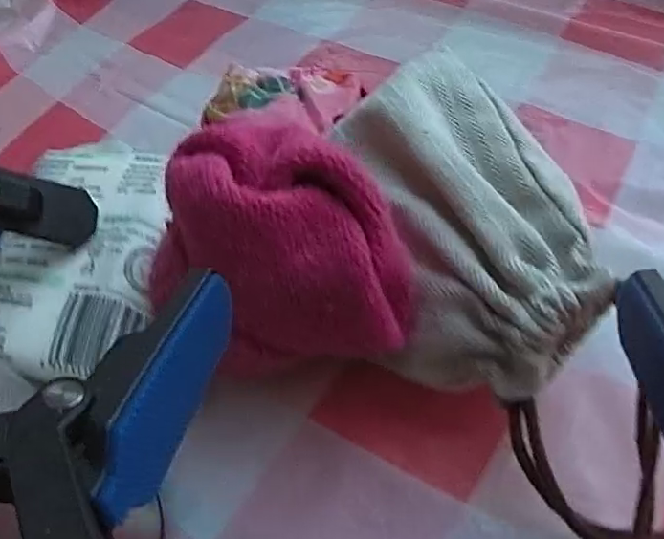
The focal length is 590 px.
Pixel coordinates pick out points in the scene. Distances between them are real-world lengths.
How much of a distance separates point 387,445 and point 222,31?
246 mm

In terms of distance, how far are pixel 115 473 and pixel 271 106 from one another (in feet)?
0.567

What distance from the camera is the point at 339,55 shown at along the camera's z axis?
0.284 meters

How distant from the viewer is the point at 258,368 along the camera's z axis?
0.531ft

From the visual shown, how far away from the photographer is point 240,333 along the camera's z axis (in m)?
0.152

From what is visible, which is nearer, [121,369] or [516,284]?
[121,369]

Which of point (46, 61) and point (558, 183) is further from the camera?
point (46, 61)

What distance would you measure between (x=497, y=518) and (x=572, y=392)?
4.7 centimetres

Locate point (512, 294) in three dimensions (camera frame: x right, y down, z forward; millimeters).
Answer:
(47, 8, 151)

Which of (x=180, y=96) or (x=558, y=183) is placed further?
(x=180, y=96)

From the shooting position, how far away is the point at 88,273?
0.569 ft

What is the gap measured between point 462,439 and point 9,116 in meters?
0.294

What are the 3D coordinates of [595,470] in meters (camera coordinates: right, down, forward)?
(0.074, 0.065, 0.158)

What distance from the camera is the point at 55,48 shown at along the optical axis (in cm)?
33.3

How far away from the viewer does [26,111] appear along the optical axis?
0.987 ft

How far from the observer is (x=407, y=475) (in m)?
0.170

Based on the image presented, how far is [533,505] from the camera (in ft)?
0.514

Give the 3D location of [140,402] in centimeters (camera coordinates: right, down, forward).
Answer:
(-2.9, 2.1, 8.6)

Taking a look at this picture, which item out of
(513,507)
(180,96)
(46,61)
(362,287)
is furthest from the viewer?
(46,61)

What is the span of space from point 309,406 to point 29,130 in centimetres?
22.2

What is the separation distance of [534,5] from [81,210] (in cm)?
25.5

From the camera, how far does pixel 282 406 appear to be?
7.40 inches

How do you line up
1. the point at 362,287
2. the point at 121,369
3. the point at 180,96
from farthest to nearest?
1. the point at 180,96
2. the point at 362,287
3. the point at 121,369
